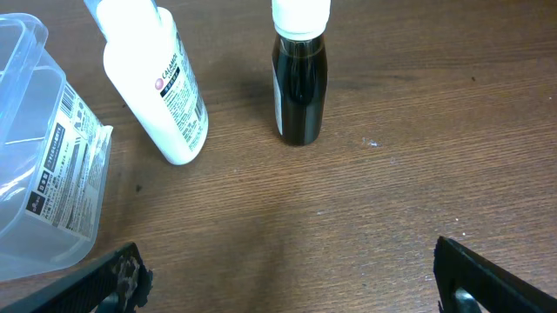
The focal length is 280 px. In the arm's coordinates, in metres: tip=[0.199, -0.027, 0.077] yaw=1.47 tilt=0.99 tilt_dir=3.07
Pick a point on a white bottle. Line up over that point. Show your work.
White bottle: at (161, 87)
Where the gripper would land: (281, 292)
Offset right in the picture: about -0.065 m
Offset up in the picture: about 0.094 m
Picture right, in the arm's axes = (cos(yaw), sin(yaw)) = (cos(1.47), sin(1.47)) = (0.101, 0.995)
Picture up, in the arm's axes = (-sin(yaw), cos(yaw)) = (-0.995, 0.101)
Move = offset right * picture right + offset up * picture up = -0.065 * (0.101, 0.995) + 0.094 * (-0.995, 0.101) = (-0.100, -0.055) m
Goal = tip + move = (0.199, -0.027) + (-0.100, -0.055) = (0.099, -0.082) m
Distance to move = sqrt((-0.100)^2 + (-0.055)^2) = 0.114 m
Lined up before the move (within 0.02 m)? 0.114 >= 0.02, so no
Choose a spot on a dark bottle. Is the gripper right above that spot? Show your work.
Dark bottle: at (299, 83)
Where the gripper would land: (281, 292)
Offset right in the picture: about 0.012 m
Offset up in the picture: about 0.108 m
Picture right, in the arm's axes = (cos(yaw), sin(yaw)) = (cos(1.47), sin(1.47)) = (0.101, 0.995)
Picture up, in the arm's axes = (-sin(yaw), cos(yaw)) = (-0.995, 0.101)
Move = offset right * picture right + offset up * picture up = 0.012 * (0.101, 0.995) + 0.108 * (-0.995, 0.101) = (-0.106, 0.023) m
Goal = tip + move = (0.199, -0.027) + (-0.106, 0.023) = (0.093, -0.004) m
Distance to move = sqrt((-0.106)^2 + 0.023^2) = 0.108 m
Lined up (within 0.02 m)? 0.108 >= 0.02, so no
